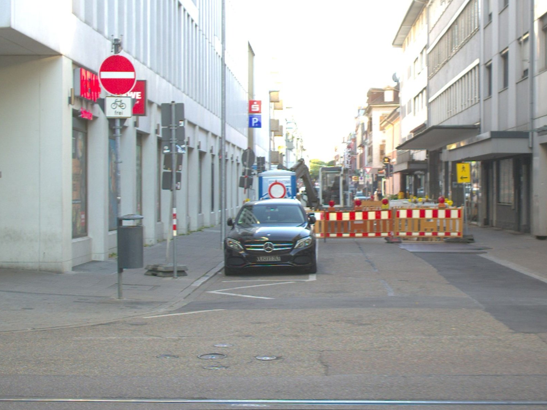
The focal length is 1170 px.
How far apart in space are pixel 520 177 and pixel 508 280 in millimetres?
21747

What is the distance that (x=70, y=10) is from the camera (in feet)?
67.2

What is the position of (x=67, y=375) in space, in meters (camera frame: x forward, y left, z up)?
(9.95, 1.75, -1.44)

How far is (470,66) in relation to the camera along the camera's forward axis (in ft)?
187

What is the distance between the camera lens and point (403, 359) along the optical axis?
10.8m

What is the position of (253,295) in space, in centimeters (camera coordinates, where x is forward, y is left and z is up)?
(1816, 31, -140)

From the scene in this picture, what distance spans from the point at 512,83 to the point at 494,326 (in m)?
32.0

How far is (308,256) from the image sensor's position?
72.9 ft

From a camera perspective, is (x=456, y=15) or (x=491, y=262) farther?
(x=456, y=15)

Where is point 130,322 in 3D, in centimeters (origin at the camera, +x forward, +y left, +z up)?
(1443, 177, -143)

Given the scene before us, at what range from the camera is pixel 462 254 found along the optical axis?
29.8m

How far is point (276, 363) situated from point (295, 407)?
2.35 metres

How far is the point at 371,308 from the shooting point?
51.5 feet

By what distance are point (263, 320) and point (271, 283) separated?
6.25 metres

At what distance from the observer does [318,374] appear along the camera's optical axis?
9934 mm

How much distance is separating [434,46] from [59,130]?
5856 centimetres

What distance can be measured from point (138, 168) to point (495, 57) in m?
24.0

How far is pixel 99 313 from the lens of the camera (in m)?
15.3

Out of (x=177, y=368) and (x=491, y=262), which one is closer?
(x=177, y=368)

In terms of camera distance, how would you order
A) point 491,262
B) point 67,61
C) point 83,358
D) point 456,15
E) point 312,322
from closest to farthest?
point 83,358 < point 312,322 < point 67,61 < point 491,262 < point 456,15

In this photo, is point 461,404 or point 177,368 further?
point 177,368

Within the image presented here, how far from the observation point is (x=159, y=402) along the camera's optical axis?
8.64 m

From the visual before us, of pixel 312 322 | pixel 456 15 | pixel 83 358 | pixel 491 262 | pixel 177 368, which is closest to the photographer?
pixel 177 368
